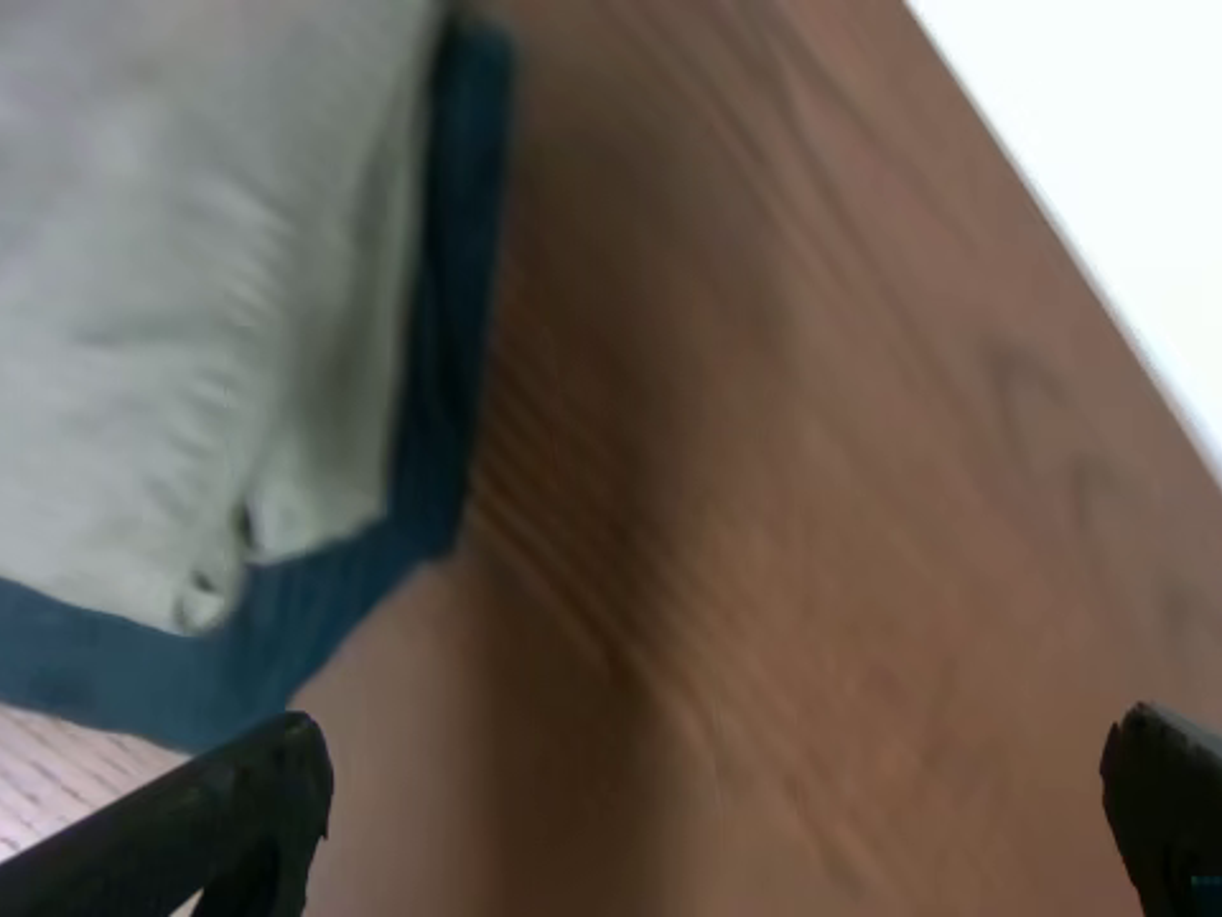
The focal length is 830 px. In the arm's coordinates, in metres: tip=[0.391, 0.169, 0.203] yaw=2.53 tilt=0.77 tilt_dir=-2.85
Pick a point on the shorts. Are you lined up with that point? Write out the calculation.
Shorts: pixel (131, 284)
Spot straight below the gripper: (383, 623)
Gap right in the image ~ -0.073 m
Gap up in the image ~ 0.085 m
Image right, in the arm's axes = (cos(yaw), sin(yaw)) = (cos(2.53), sin(2.53)) = (-0.819, 0.574)
Image up, in the arm's axes = (-sin(yaw), cos(yaw)) = (-0.574, -0.819)
Move = gap right * image right + gap up * image up = -0.073 * (-0.819, 0.574) + 0.085 * (-0.574, -0.819) = (0.011, -0.112) m
Goal = tip + move = (0.391, 0.169) + (0.011, -0.112) = (0.402, 0.057) m
Length of the move = sqrt(0.011**2 + (-0.112)**2) = 0.113 m
Lined up (within 0.02 m)? 0.113 >= 0.02, so no
